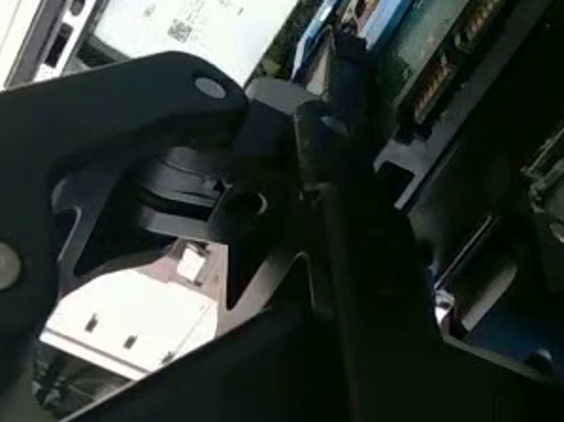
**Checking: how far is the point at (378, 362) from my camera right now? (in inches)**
2.9 inches.

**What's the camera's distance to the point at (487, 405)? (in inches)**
3.2 inches.

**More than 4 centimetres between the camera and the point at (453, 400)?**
Yes.

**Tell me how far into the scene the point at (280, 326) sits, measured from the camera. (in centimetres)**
8.2 centimetres.

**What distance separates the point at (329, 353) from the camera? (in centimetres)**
7.8 centimetres.

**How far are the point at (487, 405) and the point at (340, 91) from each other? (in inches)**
2.7 inches.

